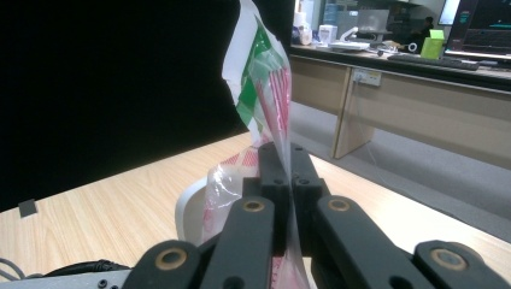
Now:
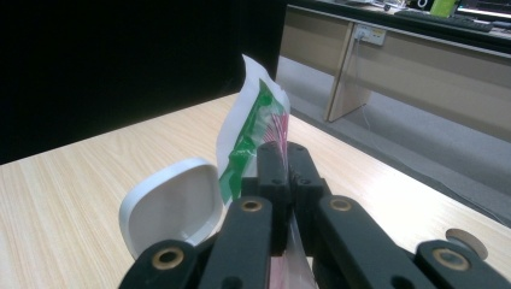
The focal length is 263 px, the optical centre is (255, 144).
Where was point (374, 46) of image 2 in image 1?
[372, 87]
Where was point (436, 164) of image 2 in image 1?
[447, 197]
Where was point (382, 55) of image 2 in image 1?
[380, 95]
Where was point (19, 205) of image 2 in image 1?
[69, 227]
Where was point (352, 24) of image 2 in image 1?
[350, 69]
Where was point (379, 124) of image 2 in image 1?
[385, 160]
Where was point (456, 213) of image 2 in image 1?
[453, 230]
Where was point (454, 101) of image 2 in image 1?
[455, 134]
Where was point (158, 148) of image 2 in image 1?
[182, 180]
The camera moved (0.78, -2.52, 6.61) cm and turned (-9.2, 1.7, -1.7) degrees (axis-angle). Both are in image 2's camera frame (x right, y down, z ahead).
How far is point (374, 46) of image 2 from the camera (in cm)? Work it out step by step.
In image 1: (372, 87)
Lens distortion: small
Without the rotation = (372, 87) rotated by (9.2, -1.7, 1.7) degrees = (370, 45)
Shift in x = 370 - 374 = -4 px, too small to triangulate
Depth by eye ~ 155.4 cm
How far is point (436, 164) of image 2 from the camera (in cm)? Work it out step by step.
In image 1: (447, 197)
Lens distortion: small
Without the rotation = (447, 197) rotated by (9.2, -1.7, 1.7) degrees = (431, 159)
Shift in x = 431 - 436 = -5 px, too small to triangulate
Depth by eye ~ 175.0 cm
